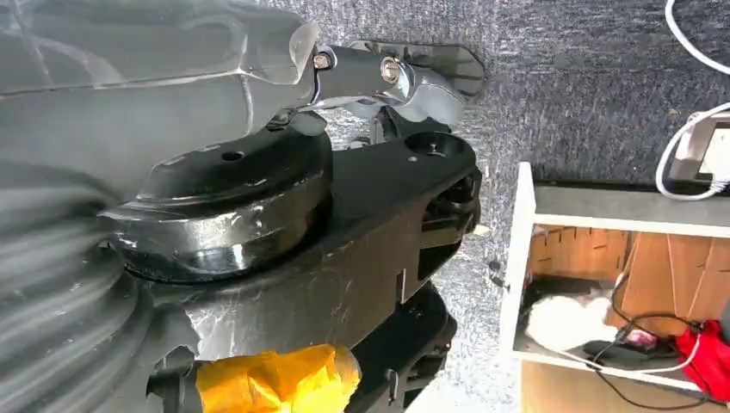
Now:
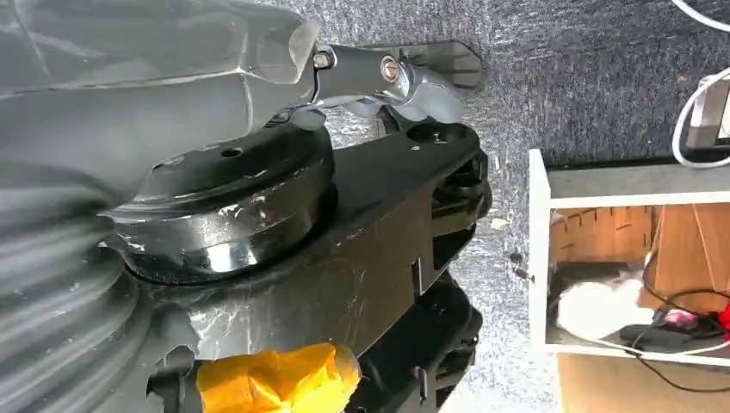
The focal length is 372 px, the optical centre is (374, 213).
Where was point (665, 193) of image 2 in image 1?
[643, 220]
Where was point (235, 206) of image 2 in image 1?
[233, 214]
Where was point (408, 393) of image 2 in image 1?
[378, 394]
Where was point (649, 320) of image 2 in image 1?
[612, 338]
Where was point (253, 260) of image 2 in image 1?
[244, 265]
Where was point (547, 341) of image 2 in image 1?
[515, 347]
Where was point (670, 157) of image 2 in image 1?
[652, 186]
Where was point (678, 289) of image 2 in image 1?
[643, 311]
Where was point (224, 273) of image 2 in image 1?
[214, 275]
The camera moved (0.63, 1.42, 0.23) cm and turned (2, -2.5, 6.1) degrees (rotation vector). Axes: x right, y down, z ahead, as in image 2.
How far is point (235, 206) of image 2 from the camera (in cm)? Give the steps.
In image 1: (233, 214)
Lens distortion: small
Corrected for the turn = (233, 214) rotated by (-2, 2.5, -6.1) degrees = (253, 241)
Disparity in y = 241 − 206 = 35 px
Pixels from centre = 241 − 213 = 28 px
Depth = (focal length × move down − pixels from centre × move ahead) ÷ disparity = (372 × 1.42 − 28 × 0.23) ÷ 35 = (528.24 − 6.44) ÷ 35 = 521.8 ÷ 35 = 14.9 cm
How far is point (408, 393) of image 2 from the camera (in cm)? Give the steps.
In image 1: (378, 394)
Lens distortion: small
Corrected for the turn = (378, 394) rotated by (-2, 2.5, -6.1) degrees = (415, 408)
Disparity in y = 408 − 393 = 15 px
Pixels from centre = 408 − 213 = 195 px
Depth = (focal length × move down − pixels from centre × move ahead) ÷ disparity = (372 × 1.42 − 195 × 0.23) ÷ 15 = (528.24 − 44.85) ÷ 15 = 483.39 ÷ 15 = 32.2 cm
